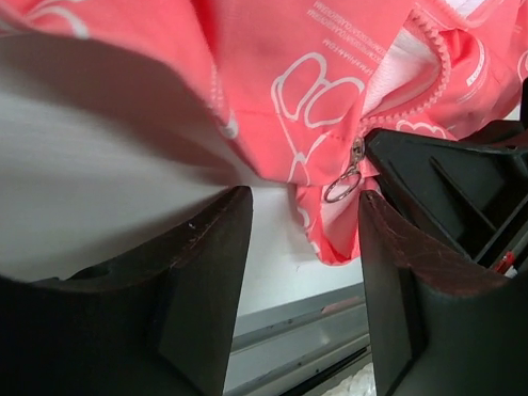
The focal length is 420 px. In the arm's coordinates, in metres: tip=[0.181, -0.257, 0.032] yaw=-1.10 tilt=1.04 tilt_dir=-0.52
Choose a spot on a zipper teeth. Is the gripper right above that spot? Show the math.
Zipper teeth: pixel (436, 43)
Spot straight below the gripper: (302, 195)
Gap right in the picture ~ 0.079 m
Gap up in the picture ~ 0.046 m
Picture right, in the arm's axes = (cos(yaw), sin(yaw)) = (cos(-1.10), sin(-1.10)) = (0.454, -0.891)
Picture up, in the arm's axes = (-sin(yaw), cos(yaw)) = (0.891, 0.454)
Move = gap right * picture right + gap up * picture up = 0.079 * (0.454, -0.891) + 0.046 * (0.891, 0.454) = (0.077, -0.050) m
Goal = tip + move = (0.181, -0.257) + (0.077, -0.050) = (0.258, -0.307) m
Length of the move = sqrt(0.077**2 + (-0.050)**2) = 0.092 m
Lined up (within 0.02 m)? 0.092 >= 0.02, so no
